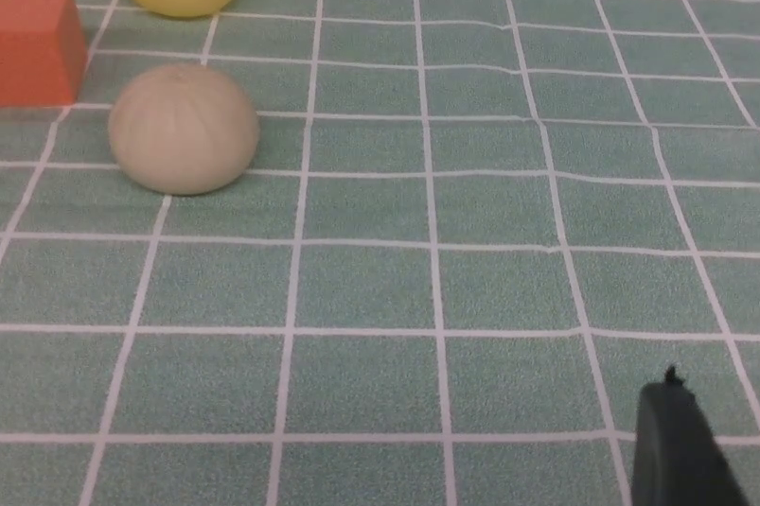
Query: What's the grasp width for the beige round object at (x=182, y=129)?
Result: Approx. 5.2cm
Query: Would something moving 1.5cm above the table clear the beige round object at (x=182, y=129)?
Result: No
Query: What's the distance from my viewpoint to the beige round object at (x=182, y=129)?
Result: Approx. 29.9cm
